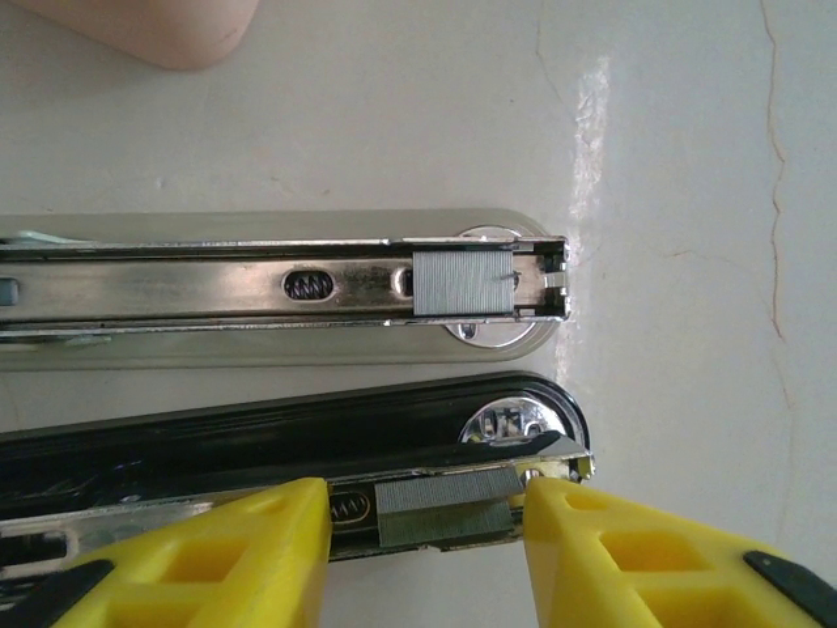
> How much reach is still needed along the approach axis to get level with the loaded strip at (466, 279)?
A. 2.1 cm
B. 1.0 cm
A. 2.1 cm
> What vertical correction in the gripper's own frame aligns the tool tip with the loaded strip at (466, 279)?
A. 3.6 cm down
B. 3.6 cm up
B. 3.6 cm up
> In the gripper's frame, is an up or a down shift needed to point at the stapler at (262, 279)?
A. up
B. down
A. up
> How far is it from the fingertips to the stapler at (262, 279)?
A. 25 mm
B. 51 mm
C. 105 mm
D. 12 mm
B. 51 mm
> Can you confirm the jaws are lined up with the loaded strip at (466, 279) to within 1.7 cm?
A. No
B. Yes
A. No
